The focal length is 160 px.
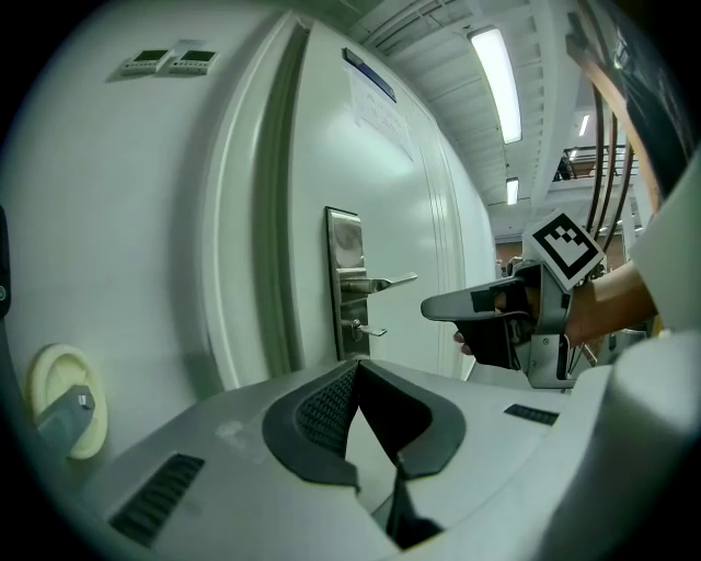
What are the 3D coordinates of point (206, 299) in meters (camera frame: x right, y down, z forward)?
(-0.171, 0.023, 0.154)

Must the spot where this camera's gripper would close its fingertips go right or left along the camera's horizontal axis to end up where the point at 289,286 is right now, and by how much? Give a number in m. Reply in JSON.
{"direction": "left", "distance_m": 0.093}

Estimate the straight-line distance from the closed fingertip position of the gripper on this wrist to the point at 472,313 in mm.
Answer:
115

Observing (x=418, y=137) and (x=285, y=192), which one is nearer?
(x=285, y=192)

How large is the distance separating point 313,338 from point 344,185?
0.858 feet

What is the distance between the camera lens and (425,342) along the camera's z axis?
499 mm

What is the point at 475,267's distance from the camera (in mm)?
1137

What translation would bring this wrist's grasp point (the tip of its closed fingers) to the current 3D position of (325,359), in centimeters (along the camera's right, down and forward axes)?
(-5.1, 6.9, 12.6)

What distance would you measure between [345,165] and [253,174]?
0.169 m

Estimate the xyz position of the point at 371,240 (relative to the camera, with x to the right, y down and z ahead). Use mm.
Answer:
(35, -78, 319)

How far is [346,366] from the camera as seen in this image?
0.095 meters

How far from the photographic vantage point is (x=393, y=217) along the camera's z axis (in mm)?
381

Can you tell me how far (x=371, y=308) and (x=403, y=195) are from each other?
32.9 centimetres

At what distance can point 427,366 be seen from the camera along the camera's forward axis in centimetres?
51.9

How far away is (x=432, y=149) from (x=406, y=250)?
73.8 centimetres

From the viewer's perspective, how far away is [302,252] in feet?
0.719

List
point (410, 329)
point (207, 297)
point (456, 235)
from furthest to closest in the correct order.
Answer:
point (456, 235)
point (410, 329)
point (207, 297)

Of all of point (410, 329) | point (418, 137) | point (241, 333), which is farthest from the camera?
point (418, 137)

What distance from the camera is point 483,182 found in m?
1.777

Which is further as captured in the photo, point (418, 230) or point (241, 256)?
point (418, 230)

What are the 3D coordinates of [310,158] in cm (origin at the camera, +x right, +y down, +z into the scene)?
(-7.0, -19.6, 22.6)

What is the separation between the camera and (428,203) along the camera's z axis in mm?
560

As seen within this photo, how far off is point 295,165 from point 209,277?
0.630 feet

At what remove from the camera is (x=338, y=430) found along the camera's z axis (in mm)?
78

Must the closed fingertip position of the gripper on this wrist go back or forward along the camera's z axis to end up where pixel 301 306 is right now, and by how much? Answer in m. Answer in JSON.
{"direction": "forward", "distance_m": 0.106}

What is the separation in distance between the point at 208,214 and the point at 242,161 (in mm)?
91
